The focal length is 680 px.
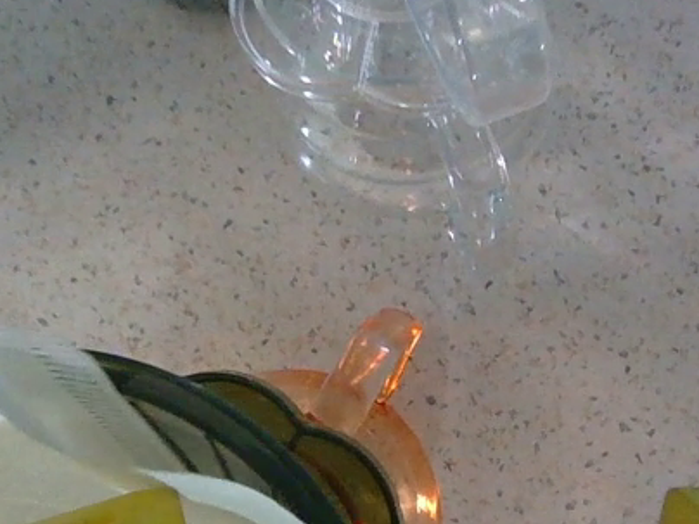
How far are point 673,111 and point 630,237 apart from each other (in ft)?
0.175

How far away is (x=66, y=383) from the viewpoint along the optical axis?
0.086 metres

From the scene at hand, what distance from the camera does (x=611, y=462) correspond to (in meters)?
0.237

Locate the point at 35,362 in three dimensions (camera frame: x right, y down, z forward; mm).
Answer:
(-38, 12, 86)

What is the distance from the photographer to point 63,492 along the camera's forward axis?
0.378 ft

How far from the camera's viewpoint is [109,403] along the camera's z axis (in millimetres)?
88

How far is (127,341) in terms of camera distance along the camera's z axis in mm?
269

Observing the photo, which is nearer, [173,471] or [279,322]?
[173,471]

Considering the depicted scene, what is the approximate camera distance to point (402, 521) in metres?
0.155

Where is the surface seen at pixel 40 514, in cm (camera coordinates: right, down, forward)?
(-5.3, 4.3, 12.0)

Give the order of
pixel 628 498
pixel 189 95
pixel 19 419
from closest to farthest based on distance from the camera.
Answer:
pixel 19 419
pixel 628 498
pixel 189 95

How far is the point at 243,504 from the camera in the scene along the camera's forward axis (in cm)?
8.6

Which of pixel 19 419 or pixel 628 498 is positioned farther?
pixel 628 498

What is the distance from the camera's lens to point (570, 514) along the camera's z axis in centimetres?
23.6

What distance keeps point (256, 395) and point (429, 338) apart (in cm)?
10.3

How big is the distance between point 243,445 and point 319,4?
120mm

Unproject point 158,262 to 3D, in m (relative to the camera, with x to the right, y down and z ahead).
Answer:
(-0.074, 0.000, 0.273)

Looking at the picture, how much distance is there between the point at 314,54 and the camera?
172 millimetres

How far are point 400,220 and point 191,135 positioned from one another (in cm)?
9.2

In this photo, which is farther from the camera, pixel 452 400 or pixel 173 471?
pixel 452 400

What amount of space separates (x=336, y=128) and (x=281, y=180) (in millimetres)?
30

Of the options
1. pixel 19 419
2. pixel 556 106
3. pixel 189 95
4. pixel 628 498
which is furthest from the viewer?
pixel 189 95
